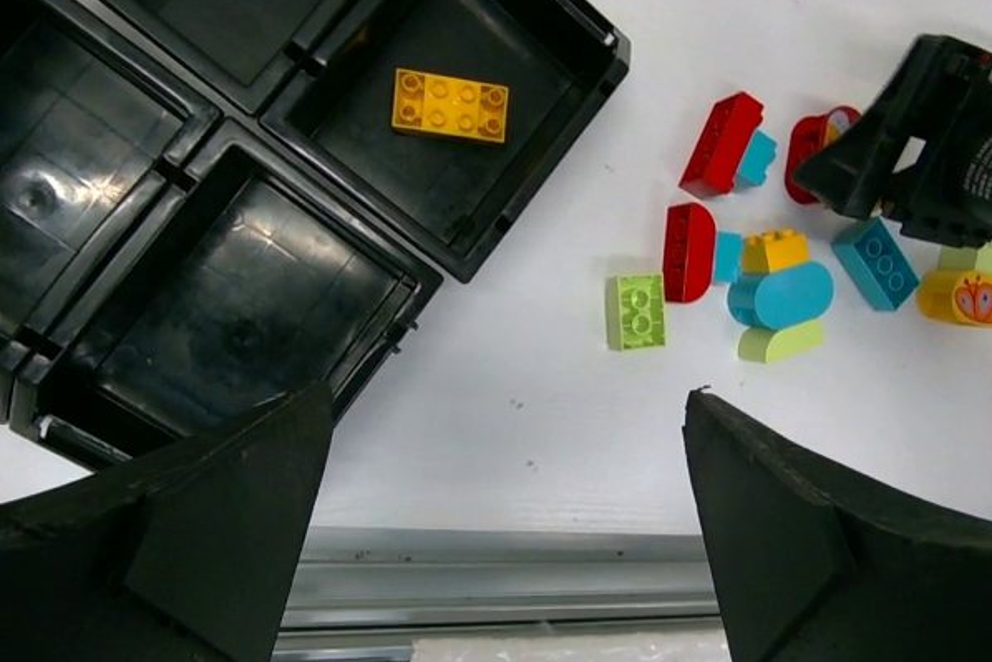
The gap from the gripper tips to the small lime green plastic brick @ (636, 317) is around two hundred sixty-nine millimetres.
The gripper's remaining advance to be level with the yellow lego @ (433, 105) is two hundred forty-two millimetres.
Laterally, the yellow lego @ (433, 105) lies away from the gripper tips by fifty millimetres left.
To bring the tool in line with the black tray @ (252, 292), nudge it left.
